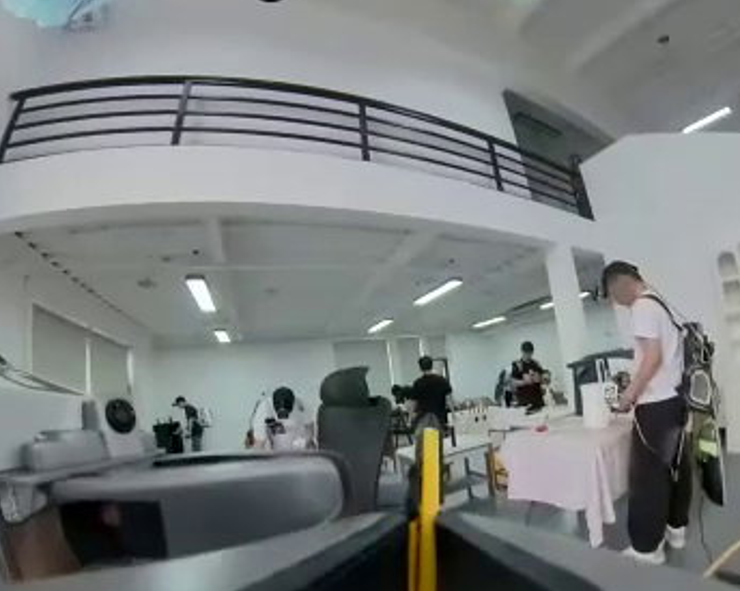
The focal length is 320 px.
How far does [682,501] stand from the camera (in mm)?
939

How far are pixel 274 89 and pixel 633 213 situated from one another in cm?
401.7

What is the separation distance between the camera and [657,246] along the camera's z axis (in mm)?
2774

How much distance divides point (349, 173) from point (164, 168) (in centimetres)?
135.3

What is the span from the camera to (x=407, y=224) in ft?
9.441

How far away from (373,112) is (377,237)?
125.0cm

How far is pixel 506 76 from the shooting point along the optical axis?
4.041m

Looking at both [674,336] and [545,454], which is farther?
[545,454]

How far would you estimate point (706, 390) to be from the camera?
92.7cm

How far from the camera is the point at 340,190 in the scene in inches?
100.72

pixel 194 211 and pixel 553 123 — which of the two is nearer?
pixel 194 211

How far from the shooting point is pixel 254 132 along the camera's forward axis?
105.86 inches

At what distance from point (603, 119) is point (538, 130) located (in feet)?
4.202

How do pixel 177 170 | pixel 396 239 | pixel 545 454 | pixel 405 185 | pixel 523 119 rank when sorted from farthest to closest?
1. pixel 523 119
2. pixel 396 239
3. pixel 405 185
4. pixel 177 170
5. pixel 545 454

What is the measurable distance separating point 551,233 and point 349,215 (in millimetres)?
2214

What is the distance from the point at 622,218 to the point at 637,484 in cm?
343.5

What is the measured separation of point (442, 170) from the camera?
10.789 feet

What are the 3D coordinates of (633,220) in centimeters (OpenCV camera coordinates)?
(302.7, -103.5, 309.2)

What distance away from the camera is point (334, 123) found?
9.760 ft

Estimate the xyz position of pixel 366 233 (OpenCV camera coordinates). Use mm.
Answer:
(-39, -629, 3339)

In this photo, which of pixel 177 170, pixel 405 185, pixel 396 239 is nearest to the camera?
pixel 177 170

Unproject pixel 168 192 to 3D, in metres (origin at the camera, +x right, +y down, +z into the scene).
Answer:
(-1.399, -0.744, 2.171)

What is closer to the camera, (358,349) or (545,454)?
(545,454)
